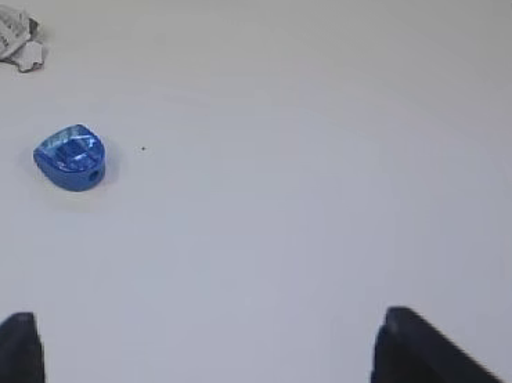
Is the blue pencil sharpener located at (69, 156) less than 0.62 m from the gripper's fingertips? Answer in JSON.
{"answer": true}
